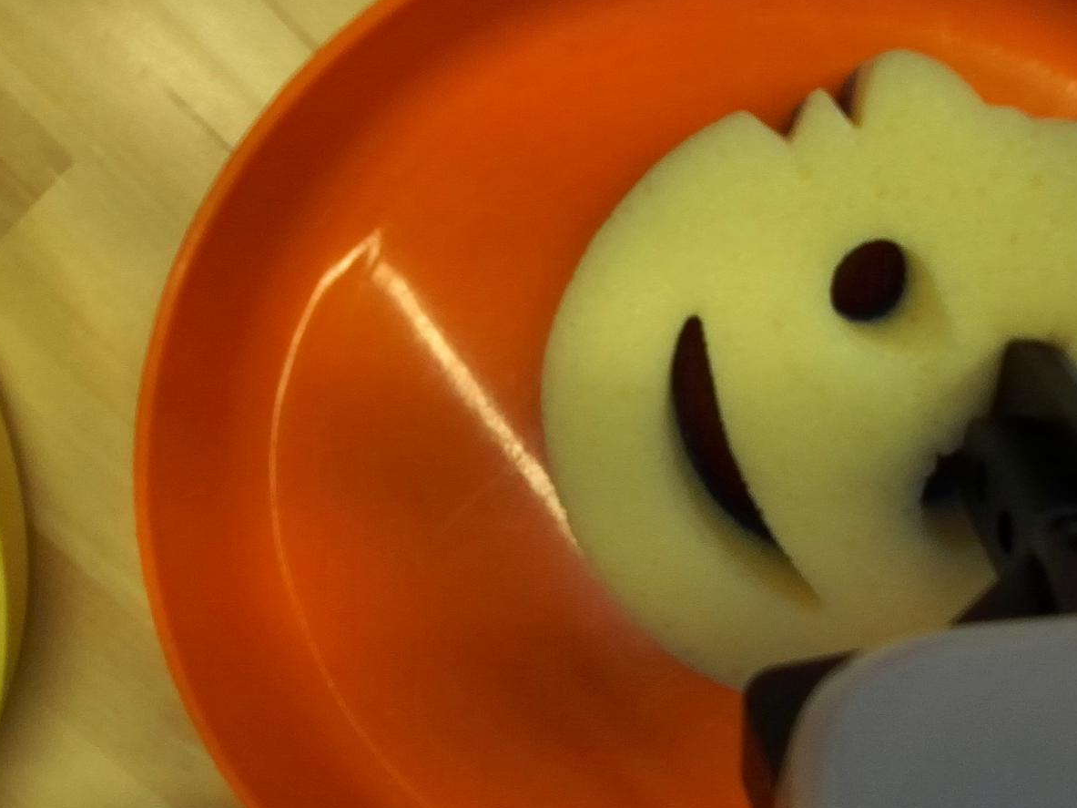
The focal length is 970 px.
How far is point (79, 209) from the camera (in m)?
0.19
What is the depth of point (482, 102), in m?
0.18
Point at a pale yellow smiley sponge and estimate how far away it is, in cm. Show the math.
Position in the image: (817, 565)
Edges: (645, 629), (992, 107)
Size in pixels = sqrt((992 - 645)^2 + (629 - 107)^2) = 627 px
True size: about 10.4 cm
Depth = focal length * true size / size in pixels = 970 * 10.4 / 627 = 16.1 cm
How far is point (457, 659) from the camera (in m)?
0.21
